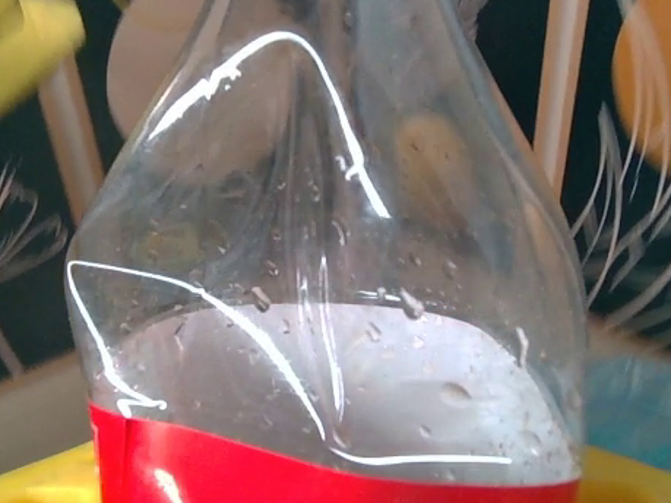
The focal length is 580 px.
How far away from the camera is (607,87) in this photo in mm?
580

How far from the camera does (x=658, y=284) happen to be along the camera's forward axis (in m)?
0.611

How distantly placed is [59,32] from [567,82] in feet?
1.731

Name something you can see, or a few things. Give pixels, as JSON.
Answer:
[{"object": "bottle", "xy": [326, 249]}]

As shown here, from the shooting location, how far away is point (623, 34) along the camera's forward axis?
0.551 metres

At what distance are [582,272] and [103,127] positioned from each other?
0.563 metres

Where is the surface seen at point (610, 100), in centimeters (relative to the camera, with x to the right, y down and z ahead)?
(27.2, -15.0, 58.3)

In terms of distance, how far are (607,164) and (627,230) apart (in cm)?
7.3

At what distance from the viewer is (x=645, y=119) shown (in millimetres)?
563

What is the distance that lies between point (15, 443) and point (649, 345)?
0.738 meters

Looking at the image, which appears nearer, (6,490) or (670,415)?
(6,490)

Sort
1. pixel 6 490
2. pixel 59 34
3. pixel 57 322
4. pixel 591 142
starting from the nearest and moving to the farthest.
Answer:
1. pixel 6 490
2. pixel 59 34
3. pixel 591 142
4. pixel 57 322

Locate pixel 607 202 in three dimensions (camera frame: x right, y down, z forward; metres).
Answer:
(0.287, -0.052, 0.624)

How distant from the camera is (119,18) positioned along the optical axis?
0.578 meters

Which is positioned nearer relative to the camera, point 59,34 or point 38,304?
point 59,34

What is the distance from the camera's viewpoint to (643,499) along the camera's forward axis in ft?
0.228

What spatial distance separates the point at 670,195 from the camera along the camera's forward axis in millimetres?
570

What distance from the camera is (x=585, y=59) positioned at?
58.8 cm
